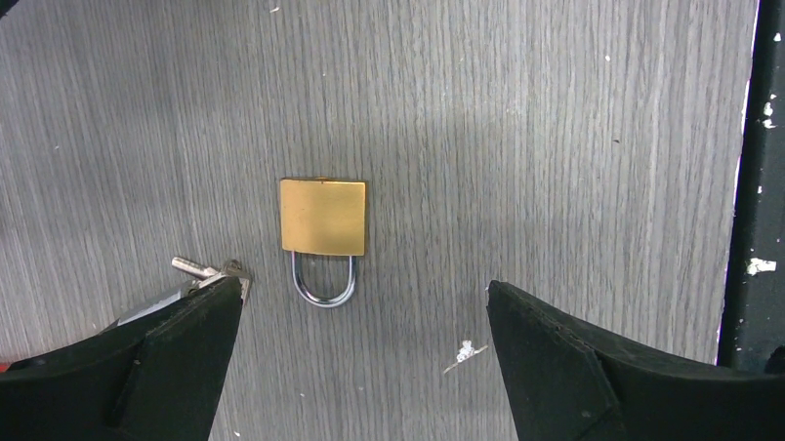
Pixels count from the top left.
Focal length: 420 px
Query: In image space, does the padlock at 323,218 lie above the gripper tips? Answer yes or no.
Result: yes
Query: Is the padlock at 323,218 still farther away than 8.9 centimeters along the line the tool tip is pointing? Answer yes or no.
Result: no
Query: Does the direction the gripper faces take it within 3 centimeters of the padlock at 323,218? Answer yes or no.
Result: yes
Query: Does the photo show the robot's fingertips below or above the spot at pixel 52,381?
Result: above
